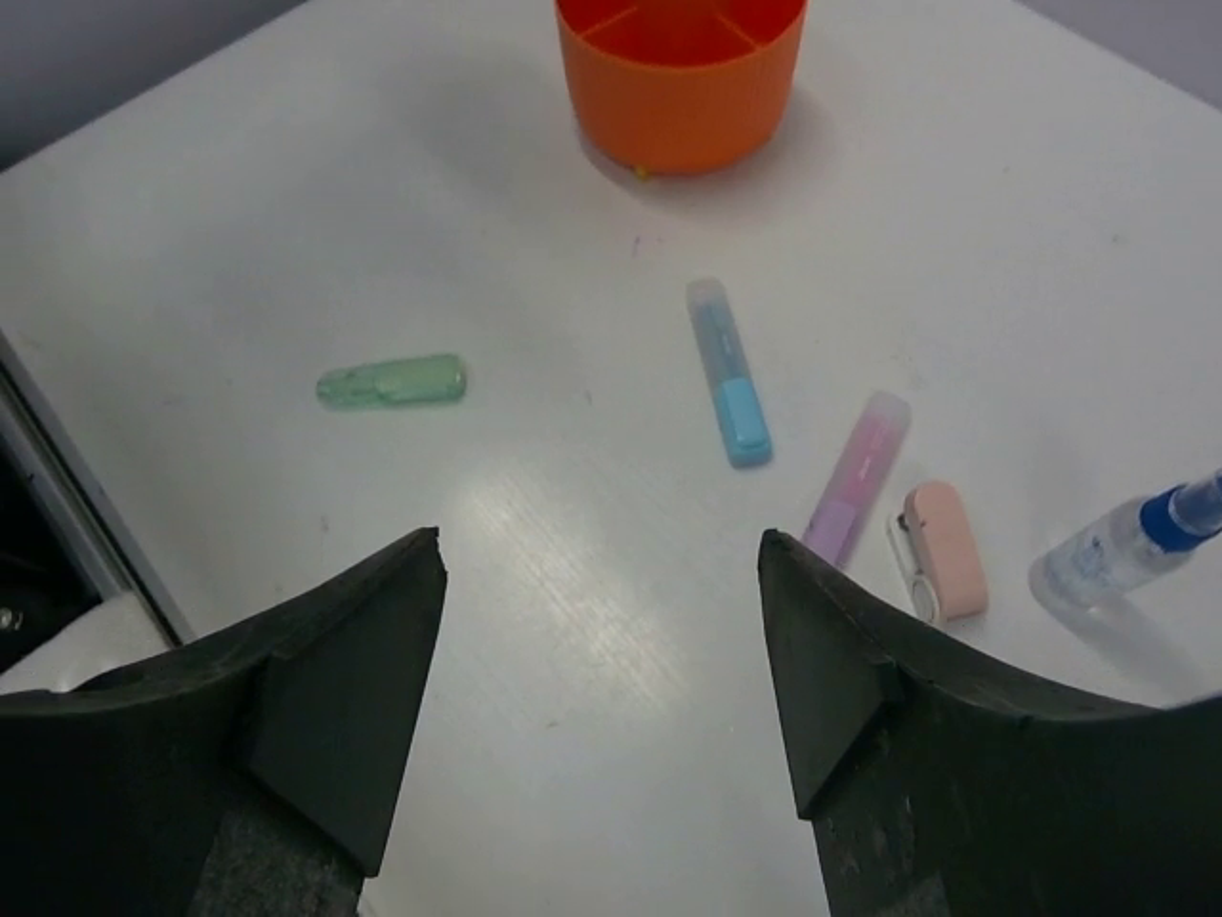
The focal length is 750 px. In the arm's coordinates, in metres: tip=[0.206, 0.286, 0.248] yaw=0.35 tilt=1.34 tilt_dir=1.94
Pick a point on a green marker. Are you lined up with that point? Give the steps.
Green marker: pixel (426, 381)
Spot straight below the gripper: (650, 715)
Error right in the image ≈ -0.128 m
Error up in the image ≈ 0.182 m
Image right, in the arm's axes = (cos(yaw), sin(yaw)) = (cos(0.35), sin(0.35)) = (0.939, 0.343)
Image up, in the arm's axes = (-sin(yaw), cos(yaw)) = (-0.343, 0.939)
Move = error right · image right + error up · image up = -0.128 · (0.939, 0.343) + 0.182 · (-0.343, 0.939) = (-0.183, 0.127) m
Goal = tip + move = (0.206, 0.286) + (-0.183, 0.127) = (0.023, 0.413) m
Distance to move = √((-0.183)² + 0.127²) = 0.223 m
Lined up (within 0.02 m)? 0.223 ≥ 0.02, so no
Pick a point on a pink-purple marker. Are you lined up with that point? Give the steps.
Pink-purple marker: pixel (871, 449)
Spot straight below the gripper: (650, 715)
Error right in the image ≈ 0.119 m
Error up in the image ≈ 0.132 m
Image right, in the arm's axes = (cos(yaw), sin(yaw)) = (cos(0.35), sin(0.35)) = (0.939, 0.343)
Image up, in the arm's axes = (-sin(yaw), cos(yaw)) = (-0.343, 0.939)
Move = error right · image right + error up · image up = 0.119 · (0.939, 0.343) + 0.132 · (-0.343, 0.939) = (0.066, 0.165) m
Goal = tip + move = (0.206, 0.286) + (0.066, 0.165) = (0.272, 0.451) m
Distance to move = √(0.066² + 0.165²) = 0.178 m
Lined up (within 0.02 m)? 0.178 ≥ 0.02, so no
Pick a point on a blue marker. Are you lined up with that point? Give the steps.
Blue marker: pixel (736, 402)
Spot straight below the gripper: (650, 715)
Error right in the image ≈ 0.048 m
Error up in the image ≈ 0.159 m
Image right, in the arm's axes = (cos(yaw), sin(yaw)) = (cos(0.35), sin(0.35)) = (0.939, 0.343)
Image up, in the arm's axes = (-sin(yaw), cos(yaw)) = (-0.343, 0.939)
Move = error right · image right + error up · image up = 0.048 · (0.939, 0.343) + 0.159 · (-0.343, 0.939) = (-0.009, 0.166) m
Goal = tip + move = (0.206, 0.286) + (-0.009, 0.166) = (0.197, 0.452) m
Distance to move = √((-0.009)² + 0.166²) = 0.166 m
Lined up (within 0.02 m)? 0.166 ≥ 0.02, so no
